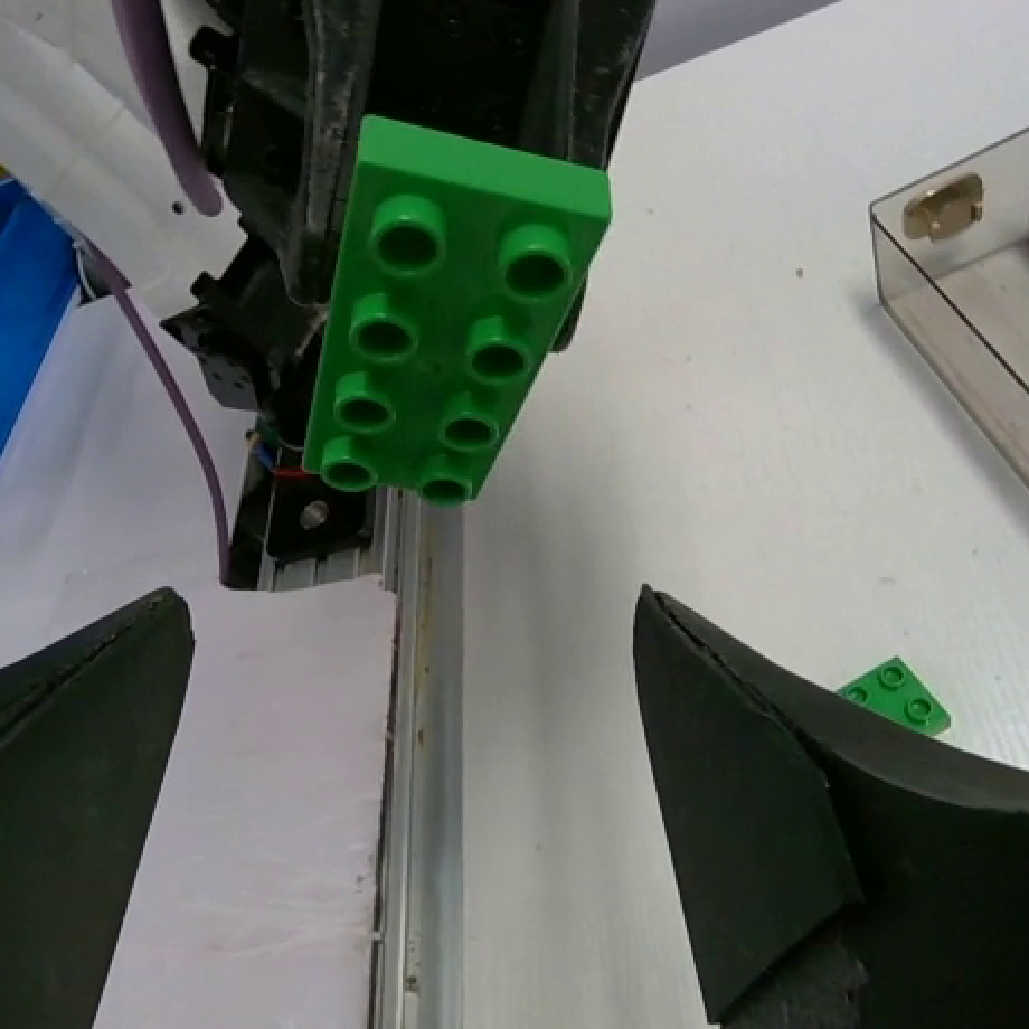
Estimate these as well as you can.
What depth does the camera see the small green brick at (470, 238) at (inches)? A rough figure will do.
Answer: 4 inches
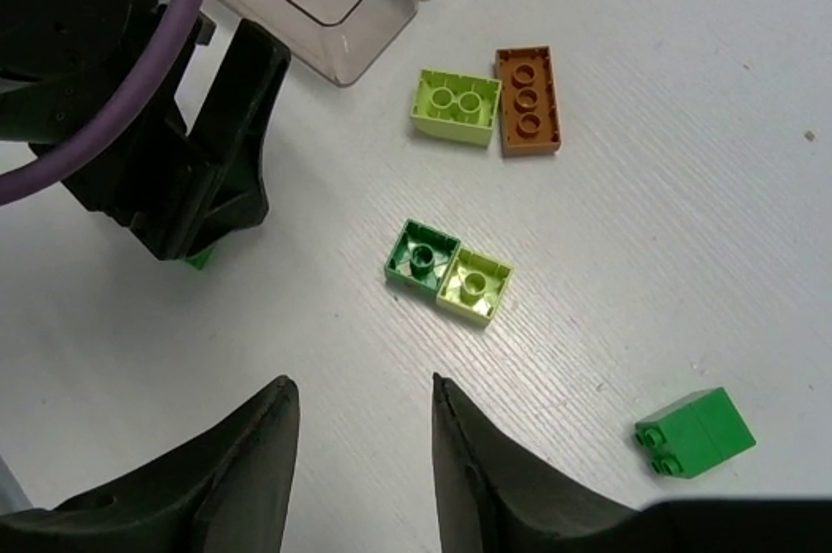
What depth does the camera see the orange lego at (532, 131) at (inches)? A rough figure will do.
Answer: 14 inches
